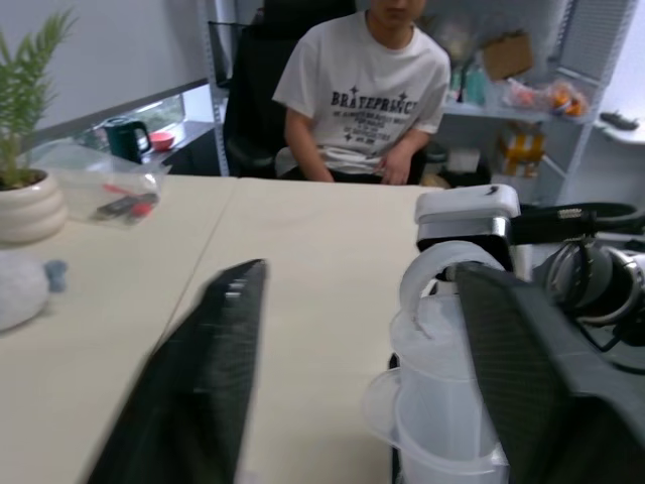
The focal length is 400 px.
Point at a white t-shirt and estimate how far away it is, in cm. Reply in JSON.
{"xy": [368, 96], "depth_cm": 112.7}
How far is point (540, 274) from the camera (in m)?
0.270
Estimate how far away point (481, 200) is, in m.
0.175
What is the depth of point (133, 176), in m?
0.634
